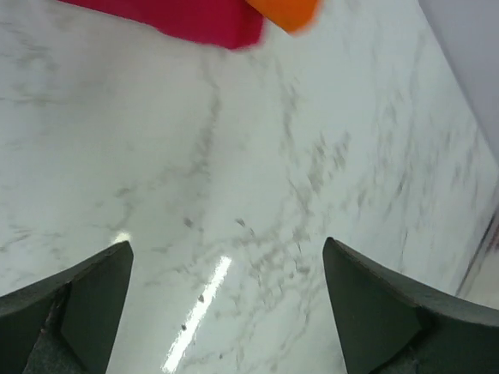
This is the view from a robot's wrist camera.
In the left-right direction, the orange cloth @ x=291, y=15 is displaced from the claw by 5 cm to the right.
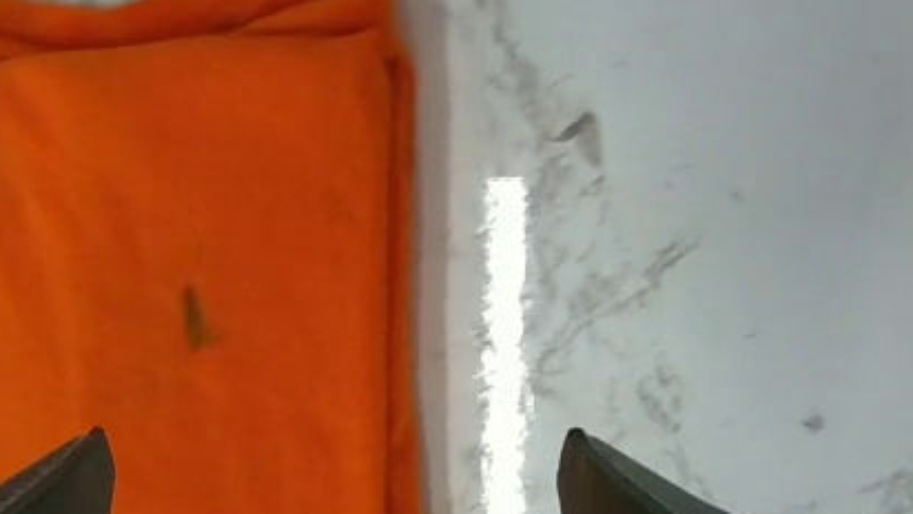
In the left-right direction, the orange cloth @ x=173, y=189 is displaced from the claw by 5 cm to the left.
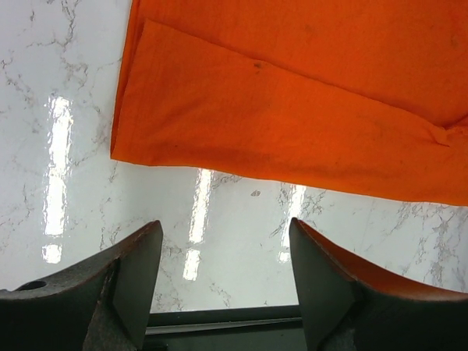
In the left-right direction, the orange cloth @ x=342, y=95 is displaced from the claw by 13 cm to the right.
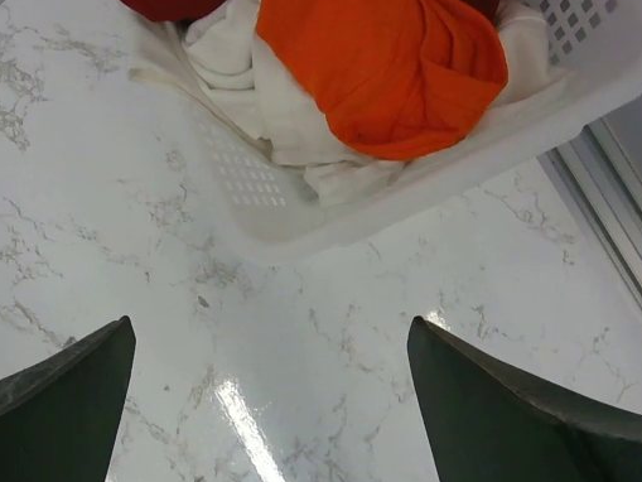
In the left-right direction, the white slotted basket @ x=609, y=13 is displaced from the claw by 19 cm to the right.
